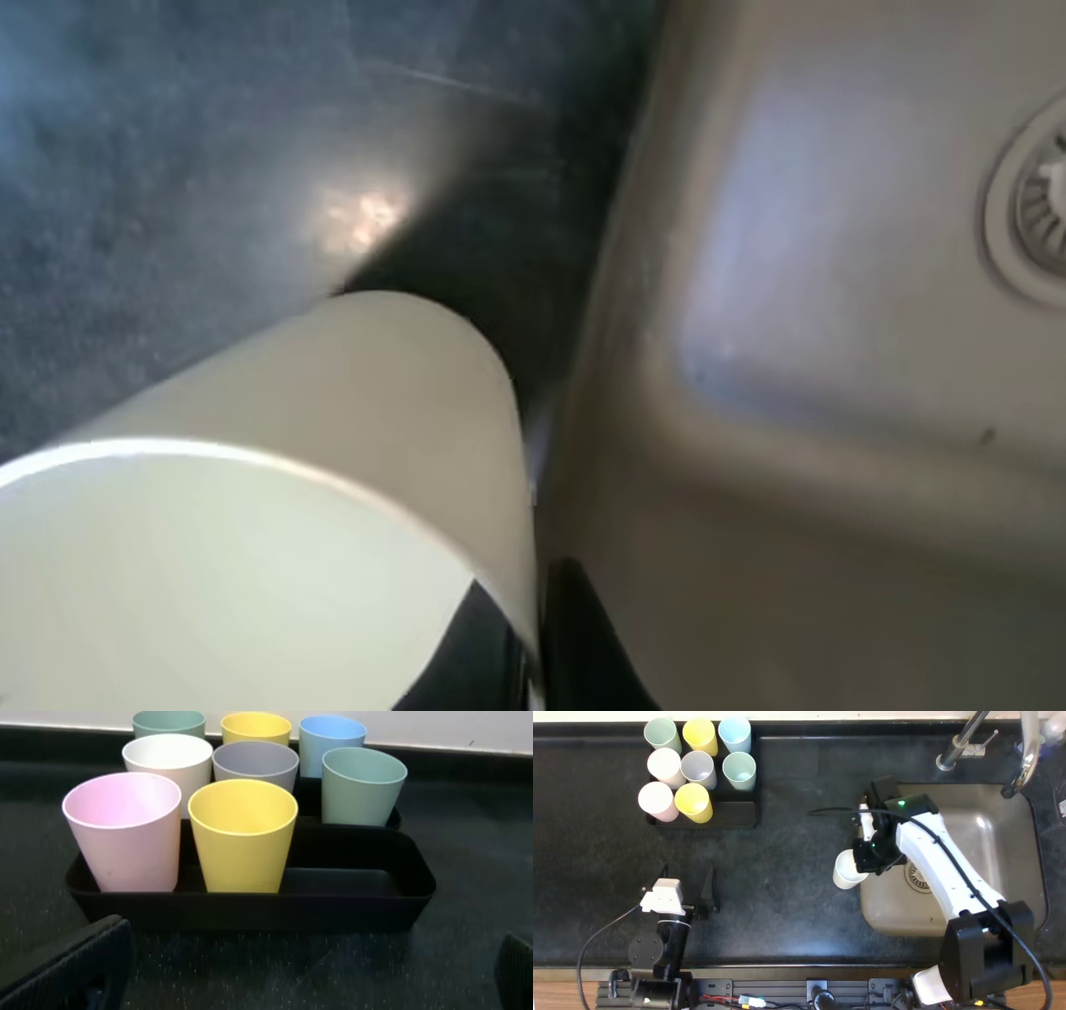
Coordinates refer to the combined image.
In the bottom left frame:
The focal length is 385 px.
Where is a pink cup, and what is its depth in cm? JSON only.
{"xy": [123, 832], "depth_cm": 24.9}
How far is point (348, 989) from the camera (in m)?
0.264
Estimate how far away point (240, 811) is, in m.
0.321
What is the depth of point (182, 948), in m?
0.281
